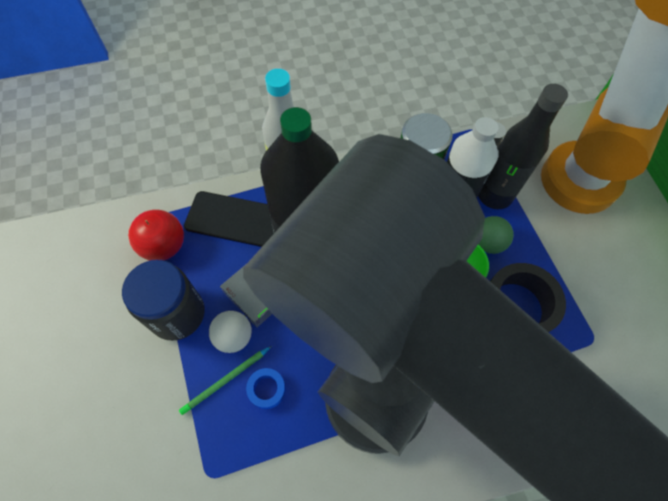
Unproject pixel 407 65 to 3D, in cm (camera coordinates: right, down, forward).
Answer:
(27.1, -68.3, 180.0)

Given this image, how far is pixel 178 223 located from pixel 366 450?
40.8cm

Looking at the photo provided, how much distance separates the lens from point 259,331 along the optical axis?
2.284ft

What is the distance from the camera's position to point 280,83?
58.9 cm

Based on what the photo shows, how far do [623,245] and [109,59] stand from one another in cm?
179.0

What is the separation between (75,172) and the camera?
5.212 ft

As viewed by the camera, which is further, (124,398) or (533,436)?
(124,398)

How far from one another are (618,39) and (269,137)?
1804 mm

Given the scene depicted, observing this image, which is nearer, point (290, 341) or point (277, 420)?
point (277, 420)

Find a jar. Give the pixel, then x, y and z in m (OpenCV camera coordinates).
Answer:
(163, 300), at (-0.210, 0.061, 0.598)

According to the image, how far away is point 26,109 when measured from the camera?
66.78 inches

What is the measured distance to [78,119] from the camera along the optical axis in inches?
66.13

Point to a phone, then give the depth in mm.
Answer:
(229, 218), 763 mm

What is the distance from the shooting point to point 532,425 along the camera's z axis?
26.7 centimetres

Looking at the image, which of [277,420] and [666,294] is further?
[666,294]

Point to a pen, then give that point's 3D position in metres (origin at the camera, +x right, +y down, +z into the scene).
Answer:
(223, 381), at (-0.150, 0.178, 0.657)

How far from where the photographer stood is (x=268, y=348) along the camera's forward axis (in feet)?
2.231

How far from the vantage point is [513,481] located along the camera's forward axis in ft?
2.037

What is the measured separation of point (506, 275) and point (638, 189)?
0.318 meters

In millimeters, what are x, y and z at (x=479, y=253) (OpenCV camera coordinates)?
(217, 4, 729)
